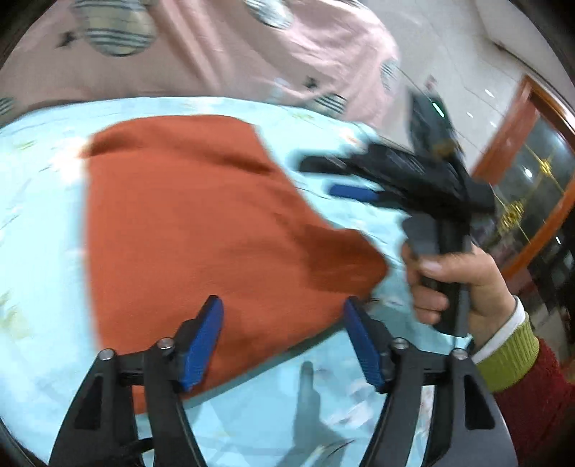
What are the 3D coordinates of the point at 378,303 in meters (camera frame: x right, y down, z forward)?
(0.098, 0.064, 0.208)

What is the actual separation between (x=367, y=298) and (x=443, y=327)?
83 mm

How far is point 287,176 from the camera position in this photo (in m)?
0.257

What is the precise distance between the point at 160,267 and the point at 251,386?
10.7cm

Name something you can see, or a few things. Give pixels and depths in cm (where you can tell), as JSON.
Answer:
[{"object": "light-blue floral sheet", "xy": [43, 252]}, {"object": "rust-orange knit garment", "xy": [201, 230], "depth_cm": 18.1}, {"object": "wooden-framed glass door", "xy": [532, 172]}]

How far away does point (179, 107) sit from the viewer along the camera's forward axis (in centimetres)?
30.2

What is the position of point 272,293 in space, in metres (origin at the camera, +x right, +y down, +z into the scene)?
(-0.008, 0.041, 0.168)

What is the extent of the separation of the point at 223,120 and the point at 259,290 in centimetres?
22.5

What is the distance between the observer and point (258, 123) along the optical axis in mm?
355

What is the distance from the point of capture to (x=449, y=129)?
111 millimetres

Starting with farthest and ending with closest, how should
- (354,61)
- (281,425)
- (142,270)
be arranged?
(354,61) → (142,270) → (281,425)

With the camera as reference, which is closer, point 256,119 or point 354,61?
point 256,119

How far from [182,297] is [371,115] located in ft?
2.528

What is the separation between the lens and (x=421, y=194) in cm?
11.8

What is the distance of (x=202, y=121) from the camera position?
238 millimetres

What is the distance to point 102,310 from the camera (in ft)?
0.344

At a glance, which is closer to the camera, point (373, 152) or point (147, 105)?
point (373, 152)

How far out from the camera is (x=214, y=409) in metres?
0.106
